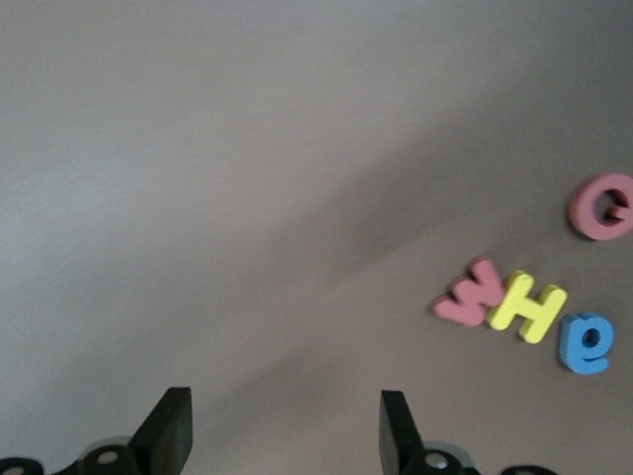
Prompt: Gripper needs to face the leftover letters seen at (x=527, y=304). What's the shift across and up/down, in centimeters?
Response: Right by 11.8 centimeters, up by 2.5 centimeters.

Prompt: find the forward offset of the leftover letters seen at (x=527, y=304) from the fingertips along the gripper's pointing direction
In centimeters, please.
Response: 8.1 centimeters.

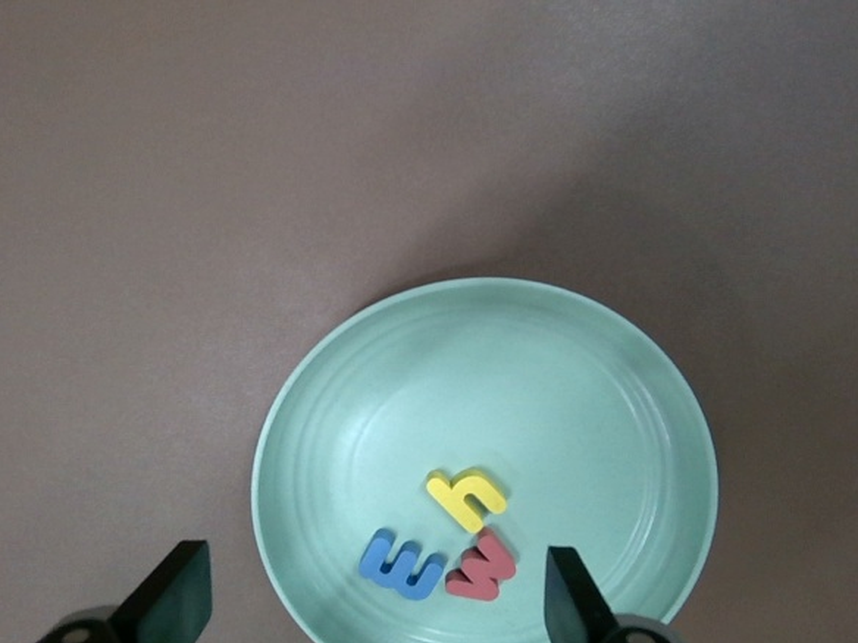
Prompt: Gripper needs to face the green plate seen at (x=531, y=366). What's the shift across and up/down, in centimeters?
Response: Right by 6.1 centimeters, up by 5.1 centimeters.

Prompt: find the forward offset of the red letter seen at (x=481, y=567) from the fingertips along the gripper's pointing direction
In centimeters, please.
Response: 10.0 centimeters.

